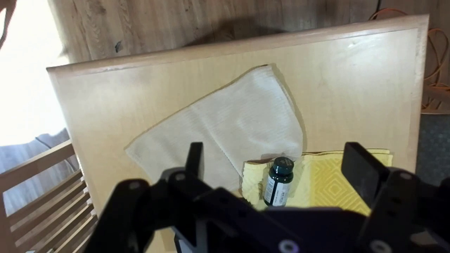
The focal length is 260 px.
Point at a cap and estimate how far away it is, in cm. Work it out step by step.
Location: (283, 163)
Endpoints: (273, 163), (292, 168)
Apparent size = sqrt((292 - 273)^2 + (168 - 163)^2) = 20 px
Actual size: about 3.9 cm
Distance = focal length * actual size / apparent size = 260 * 3.9 / 20 = 50.7 cm
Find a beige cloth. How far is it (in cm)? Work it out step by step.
Location: (243, 121)
Endpoints: (195, 102), (239, 180)
Apparent size = sqrt((239 - 195)^2 + (180 - 102)^2) = 90 px
Actual size: about 20.0 cm
Distance = focal length * actual size / apparent size = 260 * 20.0 / 90 = 57.8 cm
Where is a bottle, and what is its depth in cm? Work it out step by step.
Location: (280, 177)
Endpoints: (267, 179), (290, 184)
Apparent size = sqrt((290 - 267)^2 + (184 - 179)^2) = 24 px
Actual size: about 4.6 cm
Distance = focal length * actual size / apparent size = 260 * 4.6 / 24 = 49.8 cm
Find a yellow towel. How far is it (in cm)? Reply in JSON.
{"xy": [321, 187], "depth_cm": 58.8}
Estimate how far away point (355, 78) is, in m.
0.51
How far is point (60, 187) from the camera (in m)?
0.75
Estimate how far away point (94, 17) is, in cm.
123.2
